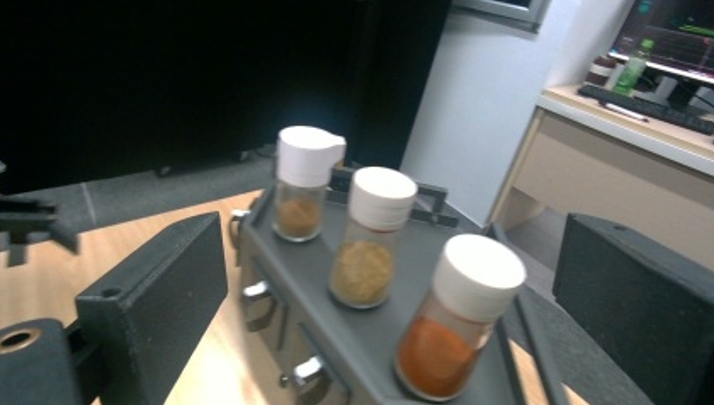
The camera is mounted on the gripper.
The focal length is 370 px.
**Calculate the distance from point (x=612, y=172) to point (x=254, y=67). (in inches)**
Roughly 59.5 inches

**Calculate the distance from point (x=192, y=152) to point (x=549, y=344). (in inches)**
Roughly 67.5 inches

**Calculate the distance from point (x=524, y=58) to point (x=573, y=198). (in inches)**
Roughly 24.0 inches

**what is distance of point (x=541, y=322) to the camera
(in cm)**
Roughly 156.5 centimeters

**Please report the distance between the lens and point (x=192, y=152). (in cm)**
Roughly 166.0 centimeters

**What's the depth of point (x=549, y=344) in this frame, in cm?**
Roughly 147.0 centimeters

